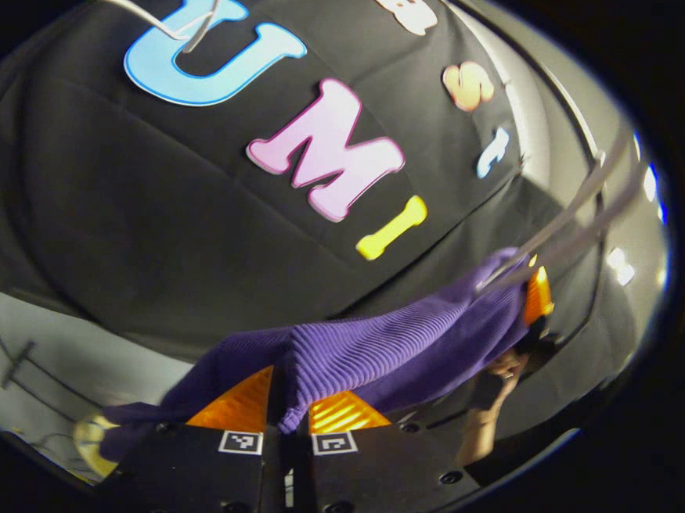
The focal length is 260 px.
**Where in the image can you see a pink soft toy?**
This photo doesn't show any pink soft toy.

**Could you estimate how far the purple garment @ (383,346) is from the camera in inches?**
5.5 inches

